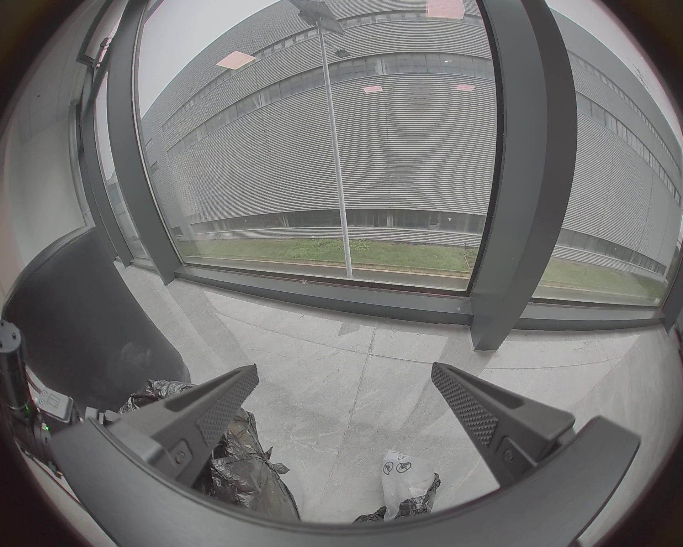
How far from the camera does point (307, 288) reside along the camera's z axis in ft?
1.88

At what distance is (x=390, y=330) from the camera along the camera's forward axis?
45.7 centimetres

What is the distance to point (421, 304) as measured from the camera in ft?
1.50

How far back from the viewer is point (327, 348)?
43.8cm

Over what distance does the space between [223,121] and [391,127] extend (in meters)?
0.49

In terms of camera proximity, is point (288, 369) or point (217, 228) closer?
point (288, 369)

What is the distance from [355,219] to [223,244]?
0.56 m

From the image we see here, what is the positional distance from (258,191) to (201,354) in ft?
1.69

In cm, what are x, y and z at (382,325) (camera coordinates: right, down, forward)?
(11.1, 13.6, 47.6)

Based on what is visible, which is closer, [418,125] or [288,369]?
[418,125]

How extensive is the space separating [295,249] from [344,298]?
223mm

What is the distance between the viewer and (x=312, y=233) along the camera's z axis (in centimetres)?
52.4

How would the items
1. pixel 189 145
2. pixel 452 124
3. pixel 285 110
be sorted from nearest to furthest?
1. pixel 452 124
2. pixel 285 110
3. pixel 189 145

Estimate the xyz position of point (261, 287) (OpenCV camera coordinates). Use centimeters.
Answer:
(-27.5, 4.4, 61.1)

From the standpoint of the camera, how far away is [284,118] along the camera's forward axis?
36.2 centimetres

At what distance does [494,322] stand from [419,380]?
19.9 cm

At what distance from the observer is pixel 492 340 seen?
13.05 inches

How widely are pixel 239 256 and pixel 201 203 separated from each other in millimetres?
269

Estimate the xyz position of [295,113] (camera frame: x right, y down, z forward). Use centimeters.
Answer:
(-10.7, -38.5, 34.9)

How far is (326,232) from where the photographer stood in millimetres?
509

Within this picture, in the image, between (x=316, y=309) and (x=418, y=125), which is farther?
(x=316, y=309)

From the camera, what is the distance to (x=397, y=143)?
13.11 inches

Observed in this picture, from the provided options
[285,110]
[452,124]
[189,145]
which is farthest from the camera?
[189,145]
